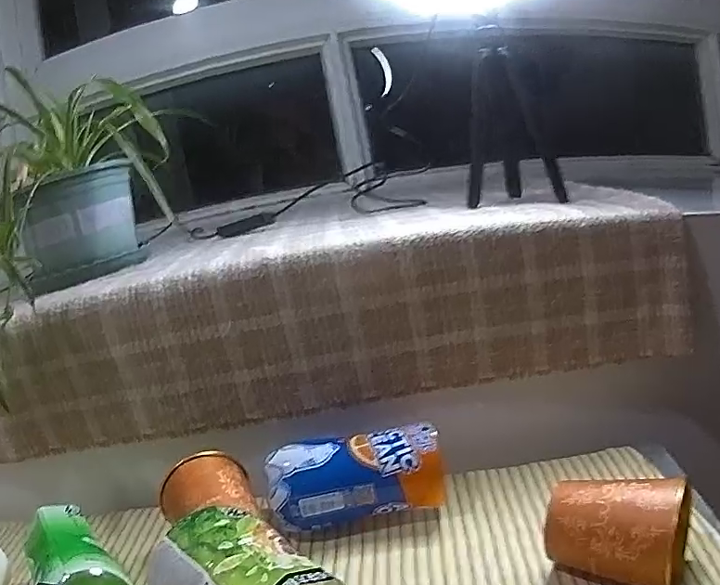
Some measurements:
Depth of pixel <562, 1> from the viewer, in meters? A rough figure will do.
Around 1.07 meters.

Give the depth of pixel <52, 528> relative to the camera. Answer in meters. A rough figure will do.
About 0.33 meters.

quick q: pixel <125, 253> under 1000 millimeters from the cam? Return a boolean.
True

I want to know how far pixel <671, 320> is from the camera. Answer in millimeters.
I'd say 461 millimeters.

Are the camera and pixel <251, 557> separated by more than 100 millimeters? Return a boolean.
True

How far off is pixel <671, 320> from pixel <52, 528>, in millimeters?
They're about 534 millimeters apart.

